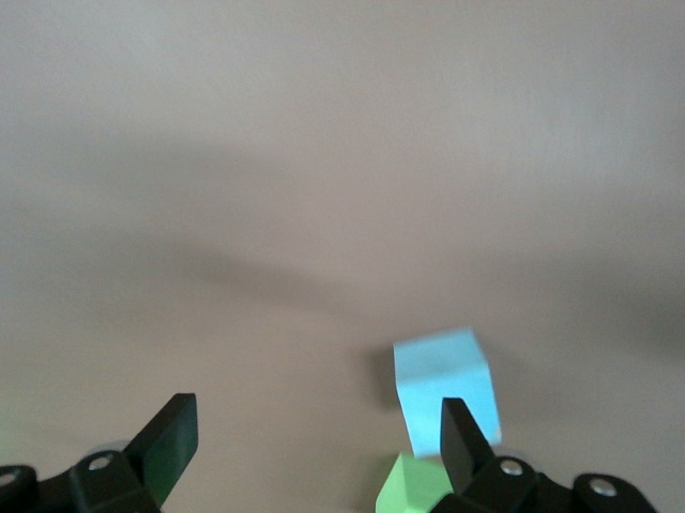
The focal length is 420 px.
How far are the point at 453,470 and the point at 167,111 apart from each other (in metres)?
0.29

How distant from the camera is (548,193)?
0.29m

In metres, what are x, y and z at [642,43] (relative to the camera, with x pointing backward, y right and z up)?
(-0.262, 0.189, 0.139)

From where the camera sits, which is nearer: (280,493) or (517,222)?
(517,222)

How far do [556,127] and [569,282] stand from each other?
11.3 cm

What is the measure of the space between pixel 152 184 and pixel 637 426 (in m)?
0.43

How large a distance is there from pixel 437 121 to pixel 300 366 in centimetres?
21.6

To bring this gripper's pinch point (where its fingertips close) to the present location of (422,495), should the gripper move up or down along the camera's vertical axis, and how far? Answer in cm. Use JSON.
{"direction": "down", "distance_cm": 11.1}

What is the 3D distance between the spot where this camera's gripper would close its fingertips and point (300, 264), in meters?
0.17

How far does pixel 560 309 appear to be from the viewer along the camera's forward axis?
31.3cm

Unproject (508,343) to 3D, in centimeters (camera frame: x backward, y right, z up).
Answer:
(-32.4, 12.8, -6.5)

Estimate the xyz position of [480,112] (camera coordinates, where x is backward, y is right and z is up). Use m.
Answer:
(-0.279, 0.091, 0.101)

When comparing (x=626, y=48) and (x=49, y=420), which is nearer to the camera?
(x=626, y=48)

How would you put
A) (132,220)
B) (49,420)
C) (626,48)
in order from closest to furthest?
(626,48)
(132,220)
(49,420)

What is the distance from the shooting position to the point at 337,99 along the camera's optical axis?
0.28 metres

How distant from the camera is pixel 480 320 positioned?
32.0 centimetres

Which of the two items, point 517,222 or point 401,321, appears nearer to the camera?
point 517,222

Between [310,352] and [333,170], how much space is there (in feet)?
0.48

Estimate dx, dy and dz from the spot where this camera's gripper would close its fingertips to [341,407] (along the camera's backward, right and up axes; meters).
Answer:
(-0.186, 0.007, -0.062)

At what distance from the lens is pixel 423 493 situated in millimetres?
308

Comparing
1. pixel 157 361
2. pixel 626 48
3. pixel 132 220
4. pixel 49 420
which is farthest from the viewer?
pixel 49 420

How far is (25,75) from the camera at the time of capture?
11.55 inches

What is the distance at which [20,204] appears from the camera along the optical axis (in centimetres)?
32.0

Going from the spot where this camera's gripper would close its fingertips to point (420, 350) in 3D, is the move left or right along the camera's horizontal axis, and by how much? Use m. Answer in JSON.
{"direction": "right", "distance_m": 0.067}

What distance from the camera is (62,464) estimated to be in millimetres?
388

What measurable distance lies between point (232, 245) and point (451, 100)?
0.618 ft

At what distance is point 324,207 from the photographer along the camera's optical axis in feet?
1.00
